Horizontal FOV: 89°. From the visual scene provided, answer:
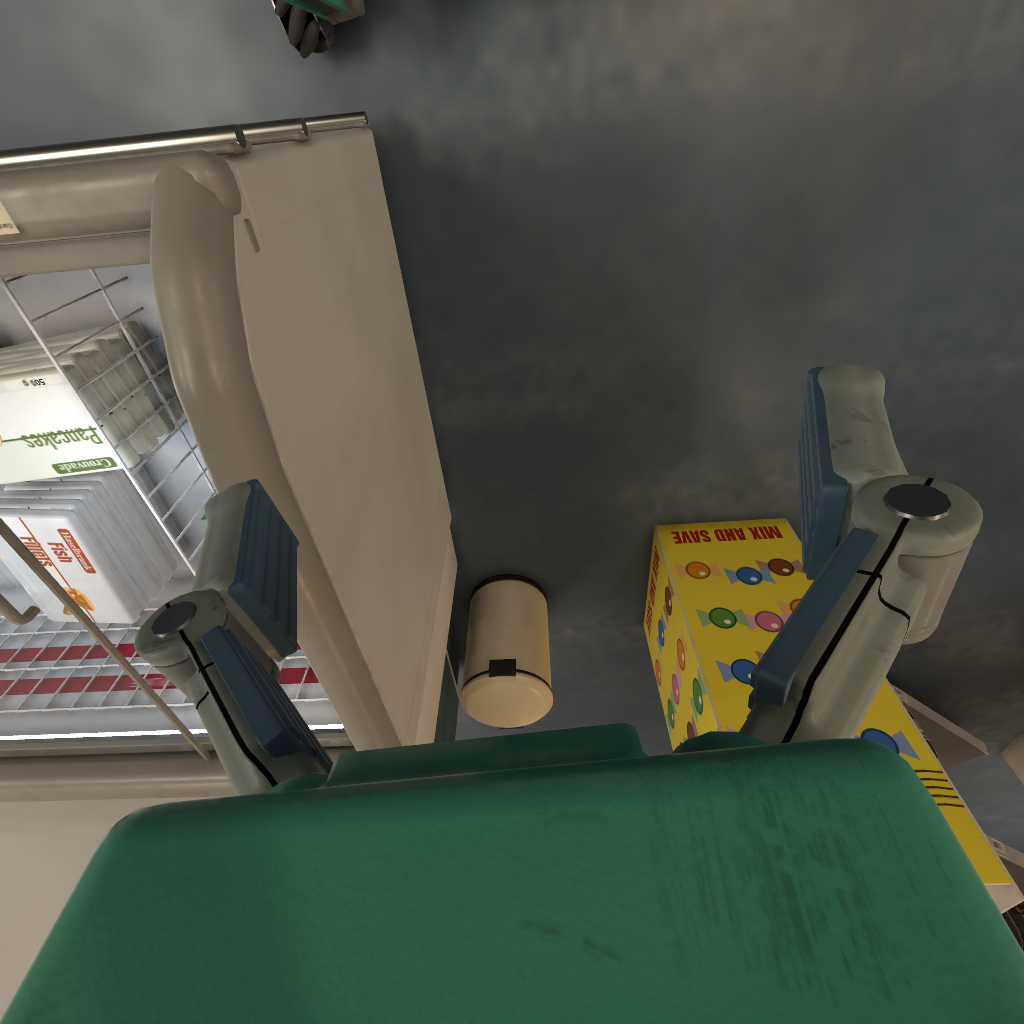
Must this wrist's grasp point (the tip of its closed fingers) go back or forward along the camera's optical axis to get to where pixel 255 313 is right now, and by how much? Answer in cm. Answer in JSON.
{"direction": "forward", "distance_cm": 34.2}

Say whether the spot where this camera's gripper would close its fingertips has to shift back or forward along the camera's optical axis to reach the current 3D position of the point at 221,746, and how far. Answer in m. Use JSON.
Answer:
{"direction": "back", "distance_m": 0.049}

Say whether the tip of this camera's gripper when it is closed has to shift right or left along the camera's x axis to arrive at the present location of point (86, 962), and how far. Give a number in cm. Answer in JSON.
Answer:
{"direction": "left", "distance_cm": 3.5}

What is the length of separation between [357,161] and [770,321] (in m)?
0.859

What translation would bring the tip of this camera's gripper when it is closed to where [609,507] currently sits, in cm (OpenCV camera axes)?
(26.6, -0.1, 130.3)

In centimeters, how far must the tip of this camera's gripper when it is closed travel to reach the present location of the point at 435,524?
107.1

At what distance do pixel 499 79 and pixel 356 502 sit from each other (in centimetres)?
75.3

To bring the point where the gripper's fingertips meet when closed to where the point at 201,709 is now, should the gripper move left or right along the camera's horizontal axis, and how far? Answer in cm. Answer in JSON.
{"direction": "left", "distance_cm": 5.2}

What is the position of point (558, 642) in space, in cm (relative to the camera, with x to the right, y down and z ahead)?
(16.2, 45.4, 180.5)

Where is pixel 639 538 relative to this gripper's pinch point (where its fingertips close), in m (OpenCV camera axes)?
(0.366, 0.088, 1.373)

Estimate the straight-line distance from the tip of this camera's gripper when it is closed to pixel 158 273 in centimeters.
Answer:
43.4

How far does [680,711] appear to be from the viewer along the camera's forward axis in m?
1.295

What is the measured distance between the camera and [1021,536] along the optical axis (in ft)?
4.850

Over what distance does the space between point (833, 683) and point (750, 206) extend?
116.5 centimetres

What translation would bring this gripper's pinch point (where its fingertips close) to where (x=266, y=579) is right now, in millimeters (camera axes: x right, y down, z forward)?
(-53, 25, -18)

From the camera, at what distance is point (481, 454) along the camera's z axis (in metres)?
1.327

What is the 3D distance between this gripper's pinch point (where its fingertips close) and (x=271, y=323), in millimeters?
468

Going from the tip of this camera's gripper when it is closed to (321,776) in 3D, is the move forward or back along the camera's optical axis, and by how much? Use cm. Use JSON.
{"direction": "back", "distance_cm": 6.4}

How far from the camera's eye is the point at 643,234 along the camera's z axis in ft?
3.307

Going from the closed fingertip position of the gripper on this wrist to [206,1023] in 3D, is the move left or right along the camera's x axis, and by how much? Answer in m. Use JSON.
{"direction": "left", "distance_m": 0.023}
